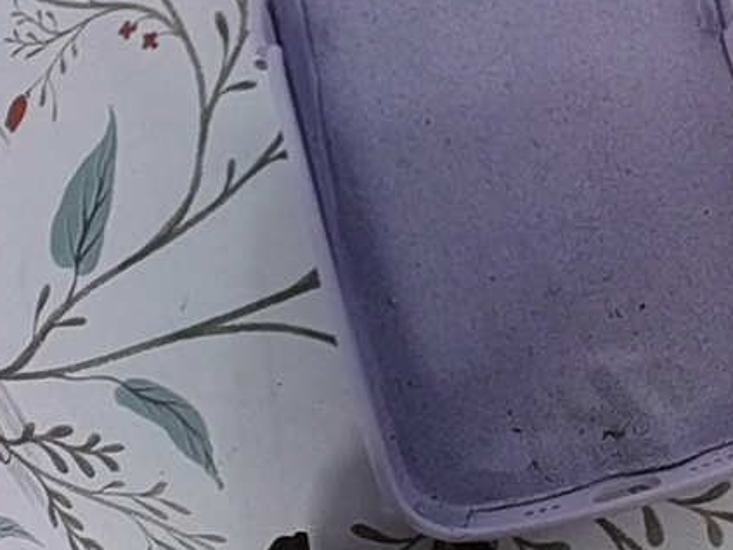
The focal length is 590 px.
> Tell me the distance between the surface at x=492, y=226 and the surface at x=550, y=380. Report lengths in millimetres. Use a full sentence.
In the real scene, the surface at x=492, y=226 and the surface at x=550, y=380 are separated by 27 millimetres, point to point.
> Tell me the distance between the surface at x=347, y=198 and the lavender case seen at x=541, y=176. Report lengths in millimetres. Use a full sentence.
In the real scene, the surface at x=347, y=198 and the lavender case seen at x=541, y=176 are separated by 32 millimetres, point to point.
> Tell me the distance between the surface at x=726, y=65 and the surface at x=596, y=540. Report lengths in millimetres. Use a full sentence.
In the real scene, the surface at x=726, y=65 and the surface at x=596, y=540 are separated by 85 millimetres, point to point.
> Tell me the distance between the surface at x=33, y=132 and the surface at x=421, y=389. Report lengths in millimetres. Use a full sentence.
In the real scene, the surface at x=33, y=132 and the surface at x=421, y=389 are separated by 95 millimetres, point to point.
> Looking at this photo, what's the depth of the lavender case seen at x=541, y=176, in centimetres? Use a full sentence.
From the viewpoint of this photo, the lavender case seen at x=541, y=176 is 9.1 centimetres away.
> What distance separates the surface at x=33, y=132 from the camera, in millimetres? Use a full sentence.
The camera sees the surface at x=33, y=132 at a depth of 110 millimetres.
